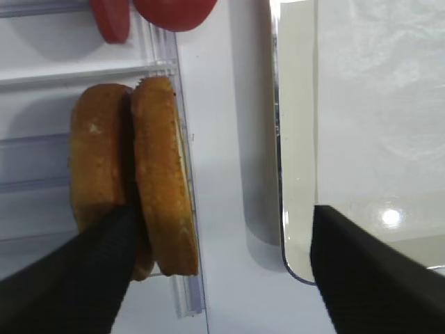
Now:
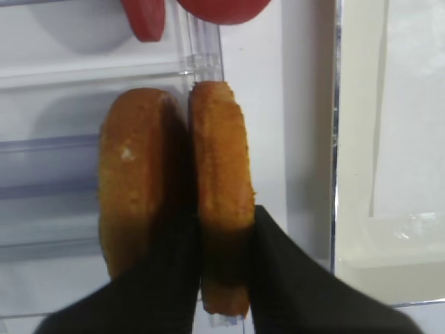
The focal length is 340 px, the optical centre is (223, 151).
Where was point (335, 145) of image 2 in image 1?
[278, 135]
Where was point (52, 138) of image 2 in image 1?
[27, 137]
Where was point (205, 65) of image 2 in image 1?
[166, 69]
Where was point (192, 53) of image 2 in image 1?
[154, 59]
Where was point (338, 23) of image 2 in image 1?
[274, 32]
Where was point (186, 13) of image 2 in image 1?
[149, 24]
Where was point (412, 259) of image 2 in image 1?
hidden
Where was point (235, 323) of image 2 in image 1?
[199, 311]
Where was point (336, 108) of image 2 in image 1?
[277, 103]
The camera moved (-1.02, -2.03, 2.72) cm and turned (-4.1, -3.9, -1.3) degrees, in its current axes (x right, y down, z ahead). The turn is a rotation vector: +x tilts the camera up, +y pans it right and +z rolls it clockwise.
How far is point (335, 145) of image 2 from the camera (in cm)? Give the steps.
In image 1: (278, 135)
Lens distortion: small
With the camera's turn undone = (278, 135) rotated by (4.1, 3.9, 1.3) degrees = (303, 112)
Shift in y = 112 - 145 = -33 px
Pixels from centre = 112 - 151 = -39 px
Depth = (focal length * move down - pixels from centre * move ahead) / shift = (340 * (-2.03) - (-39) * 2.72) / (-33) = (-690.2 - (-106.08)) / (-33) = -584.12 / (-33) = 17.7 cm
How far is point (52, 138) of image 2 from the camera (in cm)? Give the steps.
In image 1: (27, 137)
Lens distortion: small
With the camera's turn undone = (27, 137) rotated by (4.1, 3.9, 1.3) degrees = (56, 109)
Shift in y = 109 - 138 = -29 px
Pixels from centre = 109 - 151 = -42 px
Depth = (focal length * move down - pixels from centre * move ahead) / shift = (340 * (-2.03) - (-42) * 2.72) / (-29) = (-690.2 - (-114.24)) / (-29) = -575.96 / (-29) = 19.9 cm
